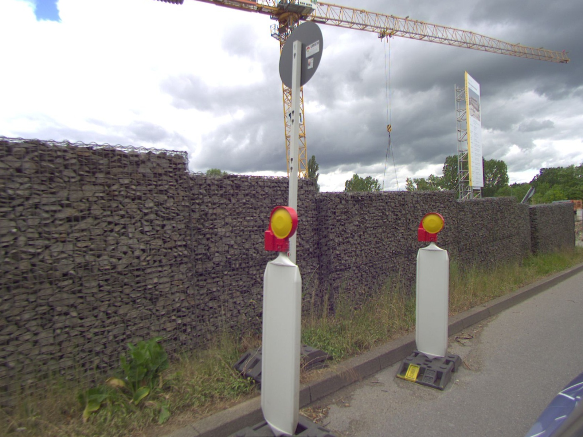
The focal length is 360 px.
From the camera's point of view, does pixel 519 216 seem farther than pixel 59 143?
Yes

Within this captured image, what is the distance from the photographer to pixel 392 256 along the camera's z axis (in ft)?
18.9

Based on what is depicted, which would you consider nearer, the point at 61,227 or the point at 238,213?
the point at 61,227

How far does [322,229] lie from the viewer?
4978mm

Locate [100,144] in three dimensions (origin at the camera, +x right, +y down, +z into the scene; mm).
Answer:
(-1579, -586, 2926)

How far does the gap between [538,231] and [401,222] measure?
8.35 metres

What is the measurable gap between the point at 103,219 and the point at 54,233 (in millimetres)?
362

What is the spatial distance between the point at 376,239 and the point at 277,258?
184cm

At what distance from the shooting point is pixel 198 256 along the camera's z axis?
3679 millimetres

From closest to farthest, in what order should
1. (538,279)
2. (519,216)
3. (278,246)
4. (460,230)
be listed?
(278,246), (460,230), (538,279), (519,216)

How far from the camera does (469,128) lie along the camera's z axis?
58.9 ft

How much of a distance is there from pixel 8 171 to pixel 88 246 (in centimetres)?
74

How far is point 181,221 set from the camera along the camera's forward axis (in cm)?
337

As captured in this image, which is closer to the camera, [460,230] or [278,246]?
[278,246]

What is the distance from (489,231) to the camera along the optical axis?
28.4ft

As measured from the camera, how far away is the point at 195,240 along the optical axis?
3.68 metres

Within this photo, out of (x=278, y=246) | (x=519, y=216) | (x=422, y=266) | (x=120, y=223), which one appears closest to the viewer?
(x=120, y=223)

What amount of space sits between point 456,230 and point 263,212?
4798 mm

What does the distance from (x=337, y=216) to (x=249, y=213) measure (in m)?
1.33

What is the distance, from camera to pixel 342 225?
4.97 meters

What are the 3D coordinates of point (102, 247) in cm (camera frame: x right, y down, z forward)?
(-155, 23, 293)

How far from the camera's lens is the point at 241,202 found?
410 centimetres

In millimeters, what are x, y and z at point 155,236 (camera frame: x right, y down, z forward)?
(-1226, 159, 3226)
